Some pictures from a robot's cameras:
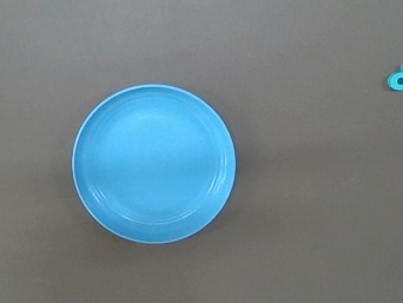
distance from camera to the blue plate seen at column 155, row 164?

~570 mm

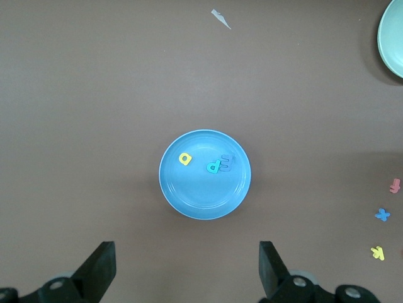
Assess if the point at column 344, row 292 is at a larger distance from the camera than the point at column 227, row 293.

No

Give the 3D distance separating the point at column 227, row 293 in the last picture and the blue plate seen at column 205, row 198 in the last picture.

~243 mm

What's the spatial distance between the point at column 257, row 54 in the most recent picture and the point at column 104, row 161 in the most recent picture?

~410 mm

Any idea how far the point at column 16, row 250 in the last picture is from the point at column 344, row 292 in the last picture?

~707 mm

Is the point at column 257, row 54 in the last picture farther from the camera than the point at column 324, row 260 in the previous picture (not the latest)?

No

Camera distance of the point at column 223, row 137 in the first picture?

~555 mm

